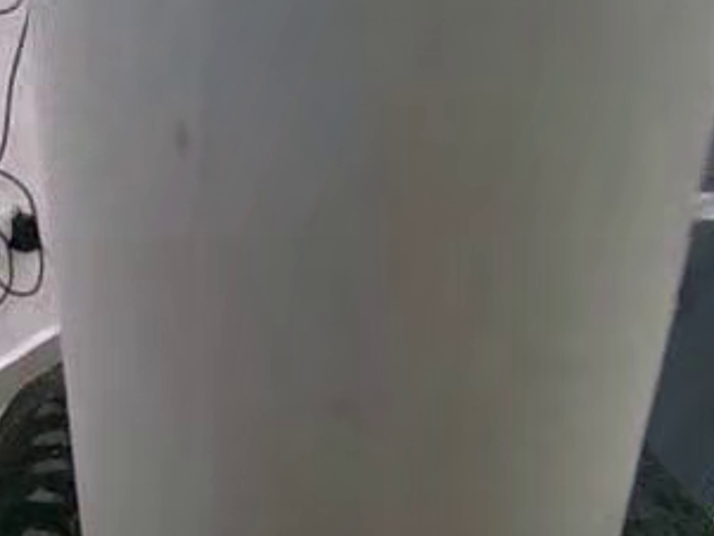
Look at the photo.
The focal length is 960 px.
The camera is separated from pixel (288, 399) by 5.2 cm.
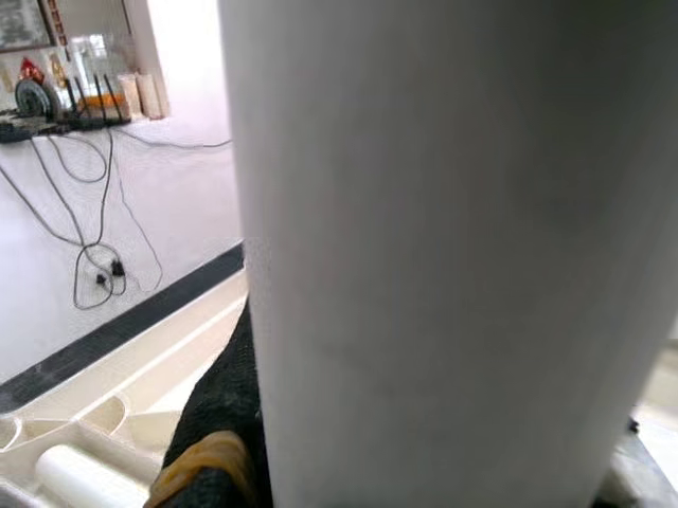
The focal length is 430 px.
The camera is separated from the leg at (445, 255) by 4.5 cm.
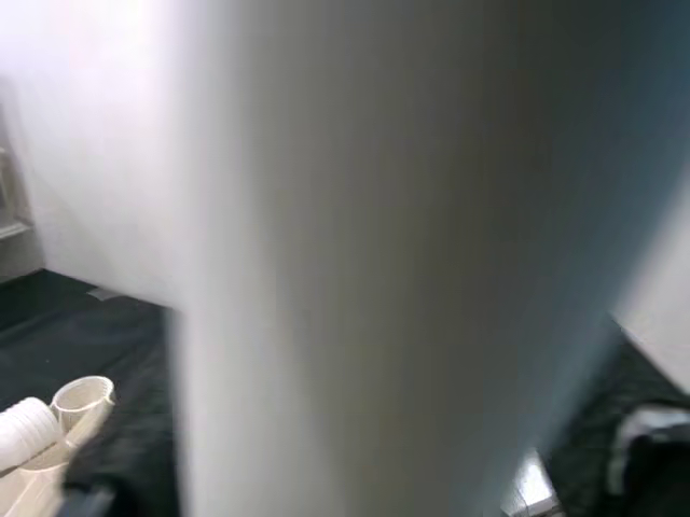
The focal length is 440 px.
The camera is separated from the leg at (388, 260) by 6.0 cm.
